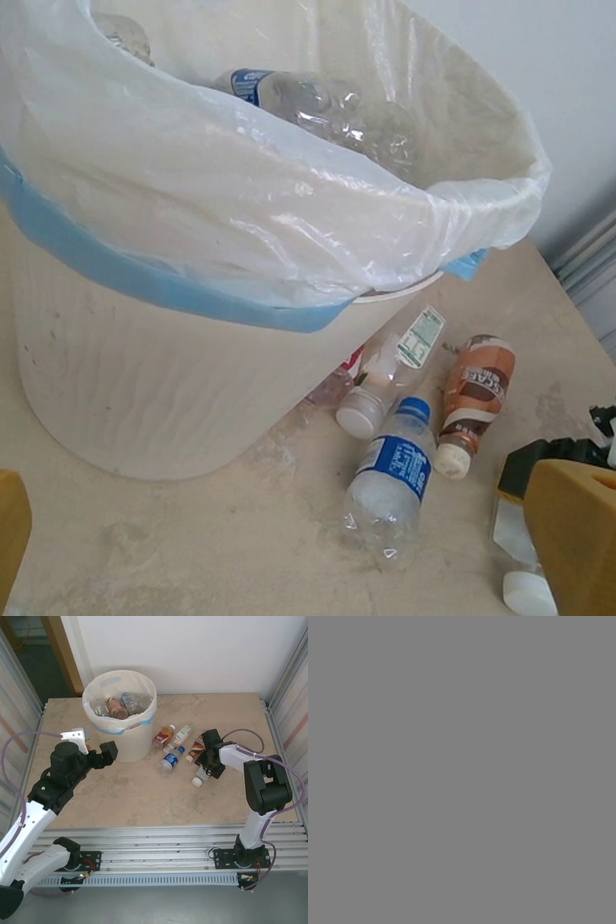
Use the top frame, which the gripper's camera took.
the blue-labelled bottle at 391,468 fingertip range: 331mm
the bin at 147,372 fingertip range: 158mm
